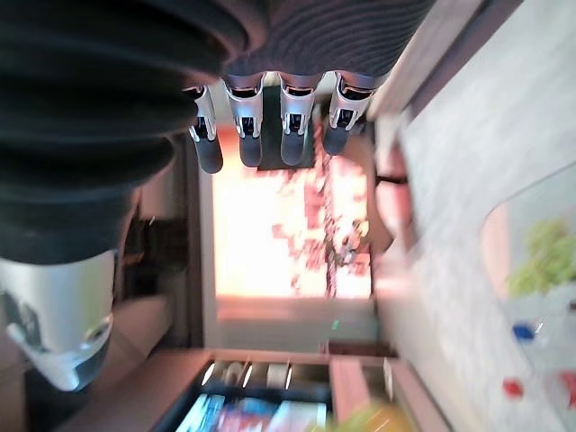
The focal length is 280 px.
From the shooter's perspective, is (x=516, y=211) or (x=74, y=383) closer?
(x=74, y=383)

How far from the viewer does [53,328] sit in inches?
2.60

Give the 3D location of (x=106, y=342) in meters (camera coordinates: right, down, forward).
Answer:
(-0.048, 0.032, 0.082)

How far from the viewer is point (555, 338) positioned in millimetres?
607

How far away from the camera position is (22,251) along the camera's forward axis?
0.05 m

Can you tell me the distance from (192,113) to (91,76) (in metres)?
0.02

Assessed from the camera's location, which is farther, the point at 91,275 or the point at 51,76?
the point at 91,275

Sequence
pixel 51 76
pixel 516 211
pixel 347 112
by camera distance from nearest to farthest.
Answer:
pixel 51 76, pixel 347 112, pixel 516 211

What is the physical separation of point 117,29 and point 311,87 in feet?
0.28

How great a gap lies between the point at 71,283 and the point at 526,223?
94.6 cm

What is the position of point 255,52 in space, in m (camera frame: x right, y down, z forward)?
(-0.004, -0.040, 0.064)

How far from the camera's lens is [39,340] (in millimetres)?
68

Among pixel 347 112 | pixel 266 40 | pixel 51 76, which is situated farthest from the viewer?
pixel 347 112

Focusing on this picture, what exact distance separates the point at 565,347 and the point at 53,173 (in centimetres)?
86.5

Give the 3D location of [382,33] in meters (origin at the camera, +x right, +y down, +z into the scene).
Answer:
(0.024, -0.043, 0.064)

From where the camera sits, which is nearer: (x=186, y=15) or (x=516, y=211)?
(x=186, y=15)

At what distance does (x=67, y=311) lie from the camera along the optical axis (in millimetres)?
65

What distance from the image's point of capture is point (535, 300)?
2.186 ft

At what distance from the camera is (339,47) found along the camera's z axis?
0.07 metres

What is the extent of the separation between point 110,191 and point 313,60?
2.13 inches

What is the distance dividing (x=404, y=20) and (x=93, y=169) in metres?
0.07

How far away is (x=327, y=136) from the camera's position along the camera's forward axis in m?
0.19

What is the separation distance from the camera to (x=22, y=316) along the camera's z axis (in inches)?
2.50
